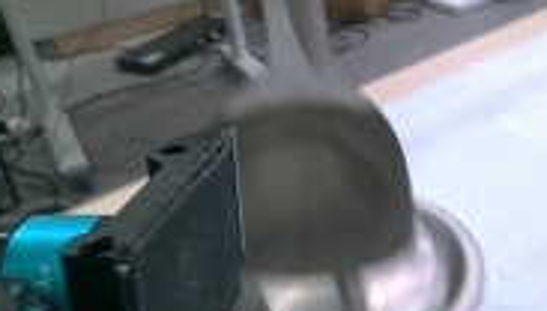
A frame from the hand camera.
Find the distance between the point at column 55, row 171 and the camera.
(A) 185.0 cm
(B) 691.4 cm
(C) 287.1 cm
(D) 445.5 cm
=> (A)
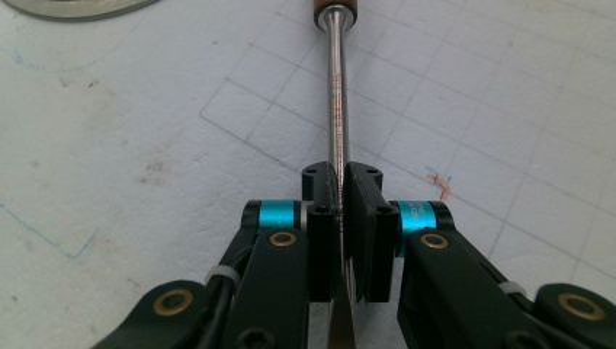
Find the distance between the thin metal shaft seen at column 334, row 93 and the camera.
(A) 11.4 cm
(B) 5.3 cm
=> (A)
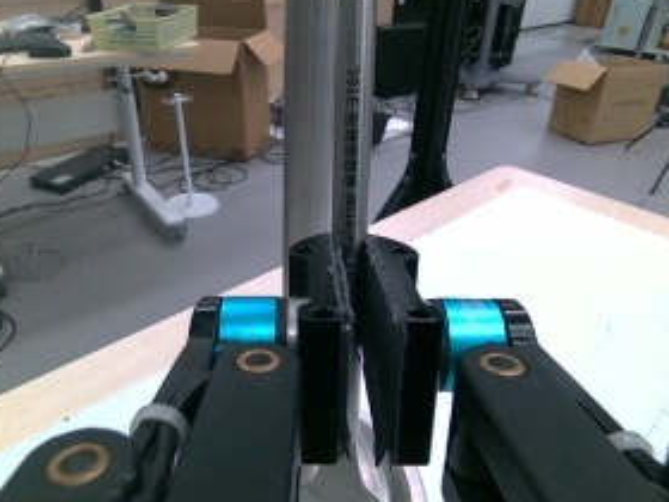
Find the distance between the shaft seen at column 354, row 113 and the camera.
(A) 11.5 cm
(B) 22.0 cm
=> (A)
